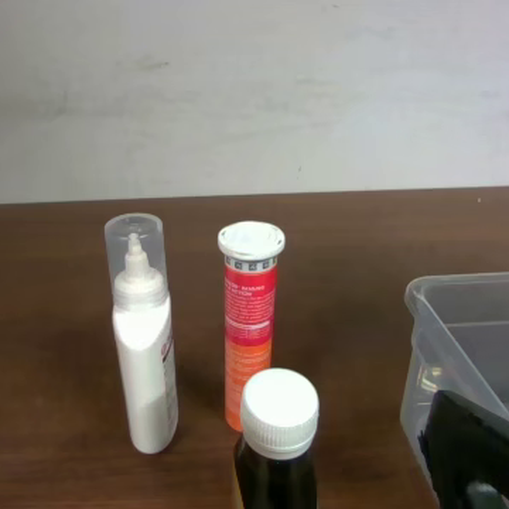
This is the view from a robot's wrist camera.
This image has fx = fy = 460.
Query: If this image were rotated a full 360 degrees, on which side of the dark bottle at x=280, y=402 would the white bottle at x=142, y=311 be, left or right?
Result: Left.
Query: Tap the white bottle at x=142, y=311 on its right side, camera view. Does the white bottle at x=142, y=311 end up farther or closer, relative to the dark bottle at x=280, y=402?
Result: Farther.
